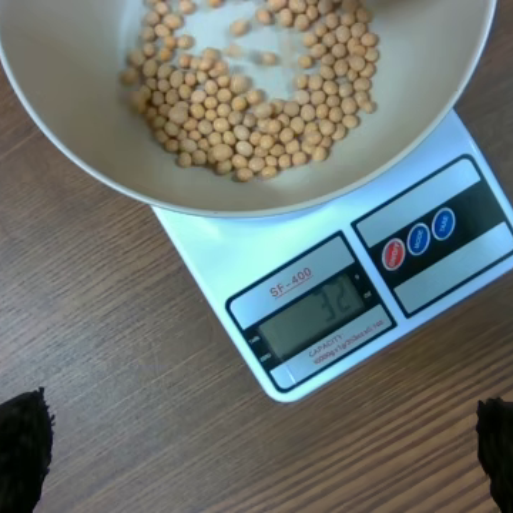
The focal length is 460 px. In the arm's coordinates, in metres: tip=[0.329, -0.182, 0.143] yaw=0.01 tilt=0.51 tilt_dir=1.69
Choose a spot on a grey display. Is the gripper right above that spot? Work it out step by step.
Grey display: pixel (329, 305)
Spot straight below the gripper: (288, 339)
Error right in the image ≈ 0.020 m
Error up in the image ≈ 0.017 m
Image right, in the arm's axes = (cos(yaw), sin(yaw)) = (cos(0.01), sin(0.01)) = (1.000, 0.010)
Image up, in the arm's axes = (-sin(yaw), cos(yaw)) = (-0.010, 1.000)
Move = error right · image right + error up · image up = 0.020 · (1.000, 0.010) + 0.017 · (-0.010, 1.000) = (0.020, 0.017) m
Target = tip + move = (0.329, -0.182) + (0.020, 0.017) = (0.349, -0.165) m
Length of the move = √(0.020² + 0.017²) = 0.026 m
Lined up (within 0.02 m)? 0.026 ≥ 0.02, so no
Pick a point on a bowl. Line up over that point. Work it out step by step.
Bowl: pixel (64, 40)
Spot straight below the gripper: (288, 339)
Error right in the image ≈ -0.087 m
Error up in the image ≈ 0.121 m
Image right, in the arm's axes = (cos(yaw), sin(yaw)) = (cos(0.01), sin(0.01)) = (1.000, 0.010)
Image up, in the arm's axes = (-sin(yaw), cos(yaw)) = (-0.010, 1.000)
Move = error right · image right + error up · image up = -0.087 · (1.000, 0.010) + 0.121 · (-0.010, 1.000) = (-0.088, 0.120) m
Target = tip + move = (0.329, -0.182) + (-0.088, 0.120) = (0.241, -0.062) m
Length of the move = √((-0.088)² + 0.120²) = 0.149 m
Lined up before moving (within 0.02 m)? 0.149 ≥ 0.02, so no
